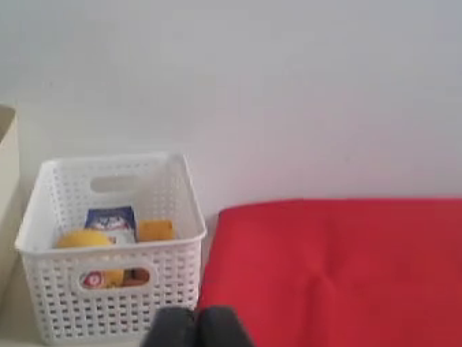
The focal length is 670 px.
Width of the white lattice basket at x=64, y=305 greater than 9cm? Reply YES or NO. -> YES
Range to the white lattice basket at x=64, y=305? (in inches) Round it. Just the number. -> 20
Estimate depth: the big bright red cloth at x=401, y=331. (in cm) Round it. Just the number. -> 53
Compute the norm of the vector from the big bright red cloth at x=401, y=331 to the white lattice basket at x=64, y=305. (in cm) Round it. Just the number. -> 26
